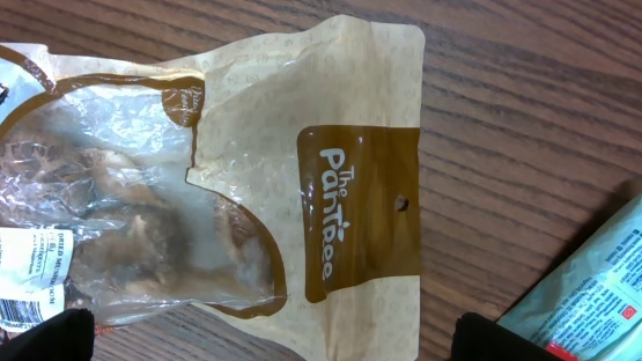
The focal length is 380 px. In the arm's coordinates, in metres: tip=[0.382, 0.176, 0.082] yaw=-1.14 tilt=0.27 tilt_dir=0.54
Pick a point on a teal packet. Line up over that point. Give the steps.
Teal packet: pixel (583, 310)
Where the gripper would land: (279, 258)
Error right in the picture ~ 0.127 m
Error up in the picture ~ -0.023 m
Picture right, in the arm's axes = (cos(yaw), sin(yaw)) = (cos(-1.14), sin(-1.14)) = (0.418, -0.909)
Picture up, in the arm's axes = (-sin(yaw), cos(yaw)) = (0.909, 0.418)
Move = error right * picture right + error up * picture up = 0.127 * (0.418, -0.909) + (-0.023) * (0.909, 0.418) = (0.032, -0.125) m
New position = tip + move = (0.382, 0.176) + (0.032, -0.125) = (0.414, 0.051) m
Length of the move = sqrt(0.032**2 + (-0.125)**2) = 0.129 m
Already lined up (within 0.02 m)? 0.129 >= 0.02, so no
